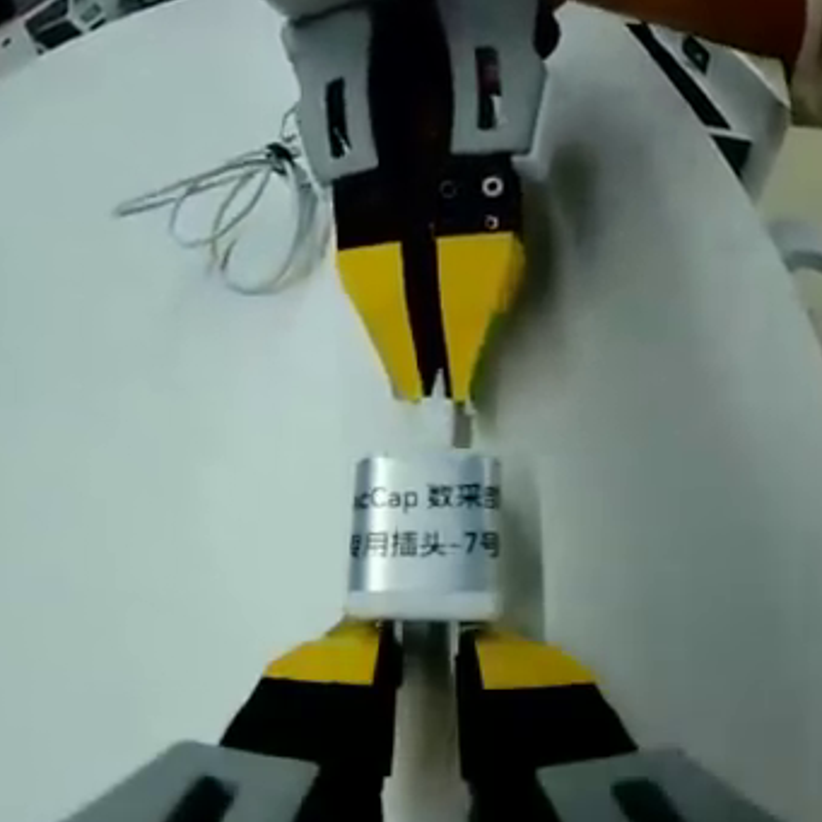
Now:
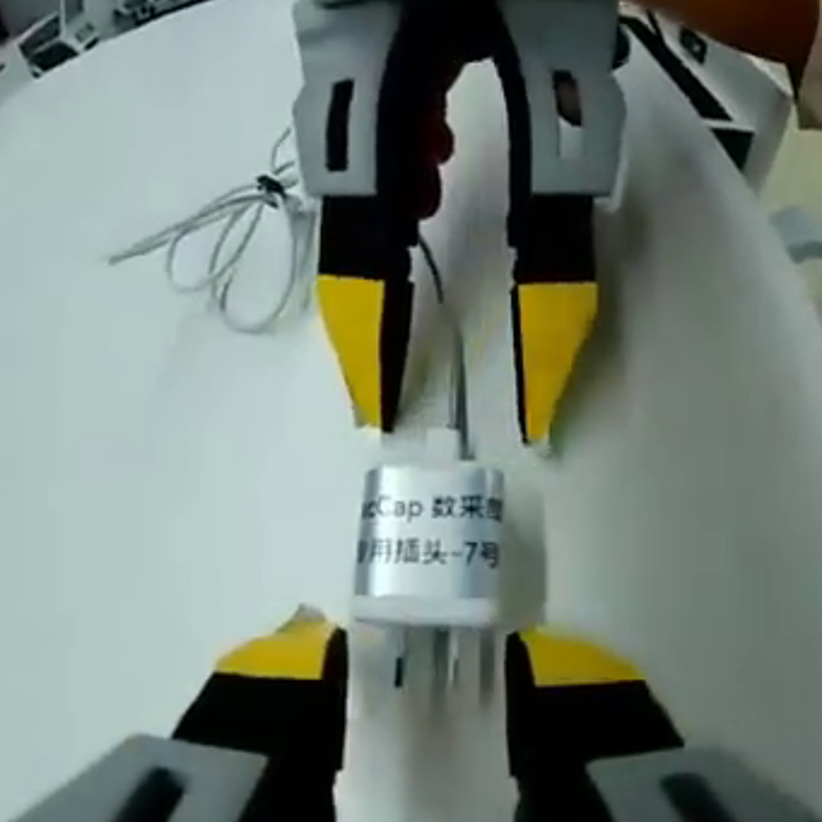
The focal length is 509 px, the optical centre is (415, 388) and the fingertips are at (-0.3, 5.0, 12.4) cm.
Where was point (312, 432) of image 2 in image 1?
[317, 403]
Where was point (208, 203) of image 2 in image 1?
[216, 166]
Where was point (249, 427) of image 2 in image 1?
[249, 388]
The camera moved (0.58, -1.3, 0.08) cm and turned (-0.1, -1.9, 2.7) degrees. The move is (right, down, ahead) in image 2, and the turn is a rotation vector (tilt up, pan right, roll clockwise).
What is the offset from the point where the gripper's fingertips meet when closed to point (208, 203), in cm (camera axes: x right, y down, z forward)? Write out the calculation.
Match in image 1: (216, 166)
Lens distortion: too large to triangulate
Estimated depth ≈ 24.8 cm
Right of the camera ≈ -11.3 cm
Down from the camera ≈ -10.1 cm
Offset = (right, down, depth) − fingertips = (-11.3, -10.1, 24.8) − (-0.3, 5.0, 12.4) = (-11.0, -15.1, 12.4) cm
Between the fingers? no
